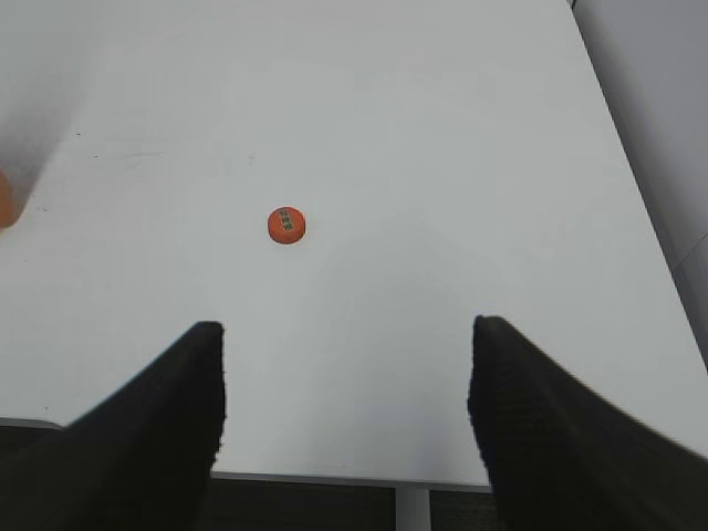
Q: Is the cap less than 30 in from the gripper's fingertips?
A: yes
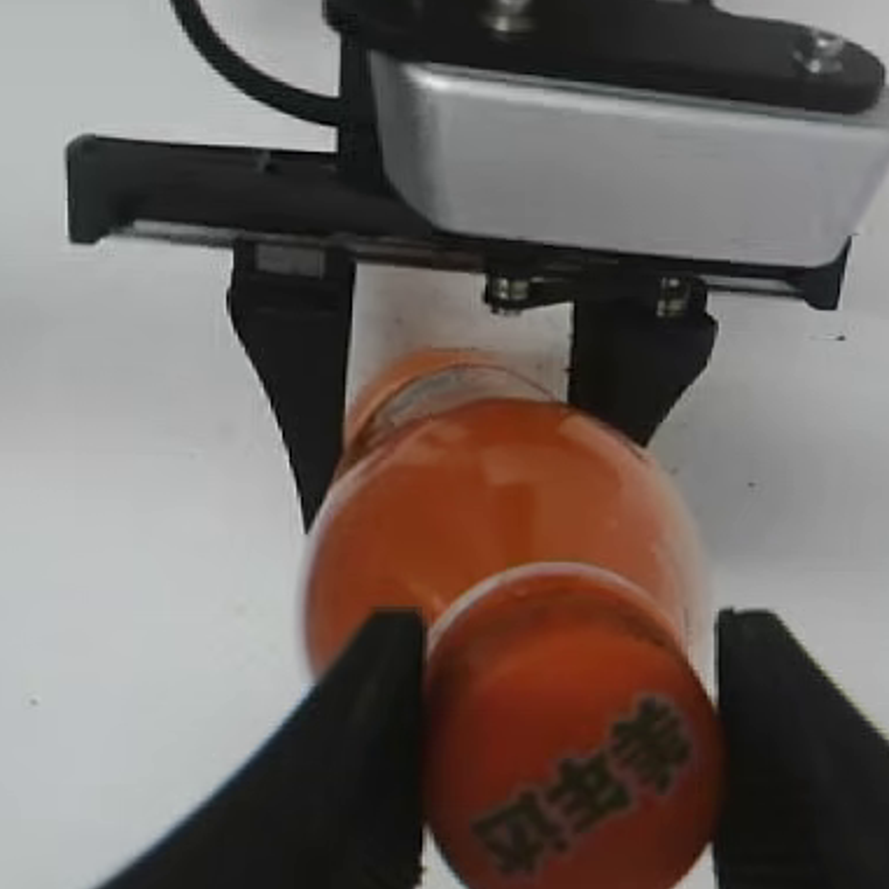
Q: Is the orange cap at (x=575, y=785) less than 1.7 in from the gripper's fingertips?
A: yes
